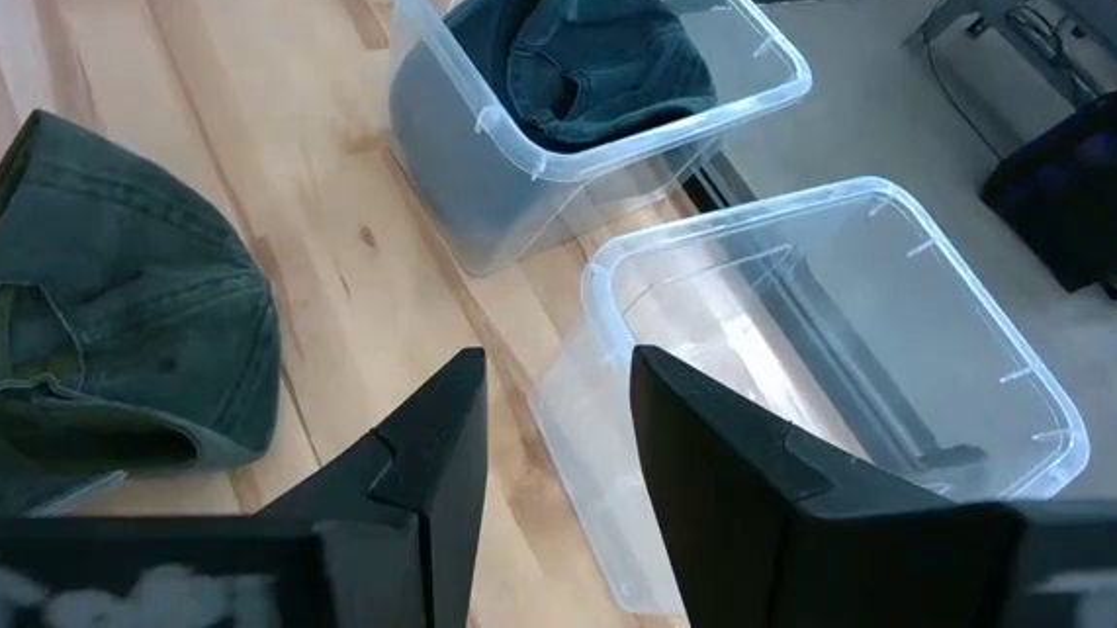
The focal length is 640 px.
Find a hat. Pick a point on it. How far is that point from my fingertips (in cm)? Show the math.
Where the fingertips would meet: pixel (574, 385), depth: about 10.9 cm
Hat: pixel (87, 337), depth: about 32.9 cm
Ahead = object depth - fingertip depth = 32.9 - 10.9 = 22.0 cm
Right of the fingertips: about -23.2 cm
Down from the fingertips: about 1.3 cm
Straight-line distance = sqrt(ahead^2 + right^2 + down^2) = sqrt(22.0^2 + (-23.2)^2 + 1.3^2) = 32.0 cm
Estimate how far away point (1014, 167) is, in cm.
214.2
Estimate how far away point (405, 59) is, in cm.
38.7
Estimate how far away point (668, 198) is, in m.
0.541
